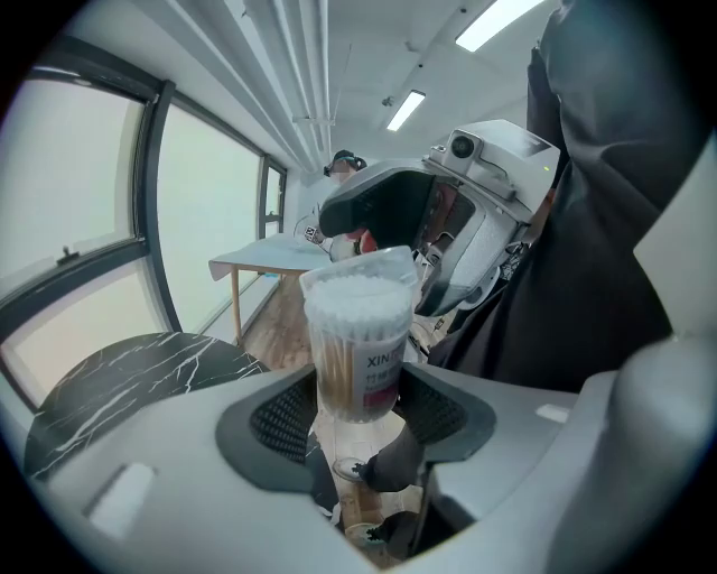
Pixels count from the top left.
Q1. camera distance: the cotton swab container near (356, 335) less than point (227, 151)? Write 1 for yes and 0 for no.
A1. 1

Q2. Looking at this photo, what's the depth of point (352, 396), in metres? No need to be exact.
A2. Roughly 0.08 metres from the viewpoint.

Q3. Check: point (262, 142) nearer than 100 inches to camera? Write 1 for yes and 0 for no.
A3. 1

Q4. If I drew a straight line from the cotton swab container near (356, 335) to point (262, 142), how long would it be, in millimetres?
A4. Around 2254 millimetres.

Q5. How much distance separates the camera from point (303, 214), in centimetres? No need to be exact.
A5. Somewhere near 329 centimetres.

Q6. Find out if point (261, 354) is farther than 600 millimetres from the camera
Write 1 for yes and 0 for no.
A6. 1

